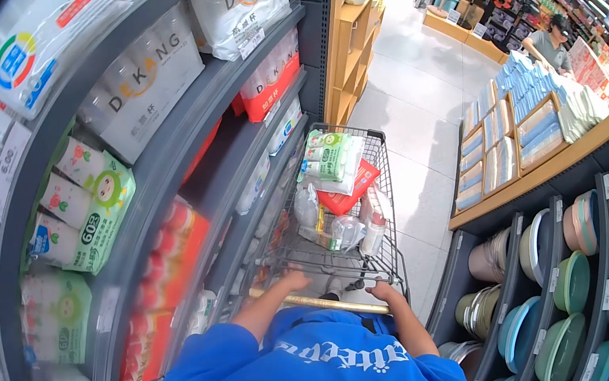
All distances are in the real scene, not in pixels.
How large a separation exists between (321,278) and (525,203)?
1363mm

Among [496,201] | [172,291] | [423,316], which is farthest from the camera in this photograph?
[423,316]

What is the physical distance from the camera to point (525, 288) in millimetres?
760

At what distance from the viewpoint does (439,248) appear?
1.640 metres

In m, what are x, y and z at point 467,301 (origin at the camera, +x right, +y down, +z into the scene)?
(1.041, 0.684, 1.175)

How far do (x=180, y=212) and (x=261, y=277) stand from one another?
0.940 meters

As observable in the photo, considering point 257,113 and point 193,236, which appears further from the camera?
point 257,113

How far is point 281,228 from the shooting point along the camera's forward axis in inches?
57.31

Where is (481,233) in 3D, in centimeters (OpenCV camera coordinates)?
(123.3, 27.4, 135.5)

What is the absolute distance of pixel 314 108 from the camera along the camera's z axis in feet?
3.787

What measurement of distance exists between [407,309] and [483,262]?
1154 mm

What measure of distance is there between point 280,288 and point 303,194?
21.87 inches

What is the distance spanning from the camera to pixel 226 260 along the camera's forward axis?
3.101ft

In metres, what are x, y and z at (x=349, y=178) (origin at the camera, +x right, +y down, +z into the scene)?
(0.202, -0.057, 1.098)

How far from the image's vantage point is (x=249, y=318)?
1.559ft

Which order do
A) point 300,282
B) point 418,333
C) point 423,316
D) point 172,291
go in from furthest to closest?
point 423,316 > point 300,282 > point 172,291 > point 418,333

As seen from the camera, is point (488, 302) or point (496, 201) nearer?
point (488, 302)

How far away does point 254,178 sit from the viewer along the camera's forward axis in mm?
932

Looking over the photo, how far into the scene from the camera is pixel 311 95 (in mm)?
1062

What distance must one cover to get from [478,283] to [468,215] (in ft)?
1.775

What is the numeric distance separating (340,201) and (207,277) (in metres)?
0.696

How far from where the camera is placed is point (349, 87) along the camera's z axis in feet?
4.792
